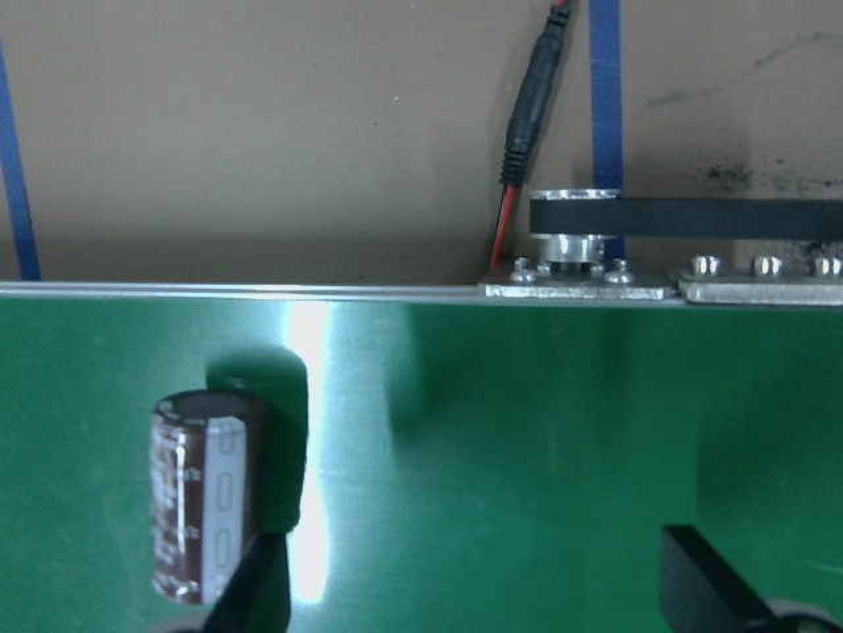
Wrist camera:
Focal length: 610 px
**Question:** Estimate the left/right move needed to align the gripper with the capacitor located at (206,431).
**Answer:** Left: 7 centimetres

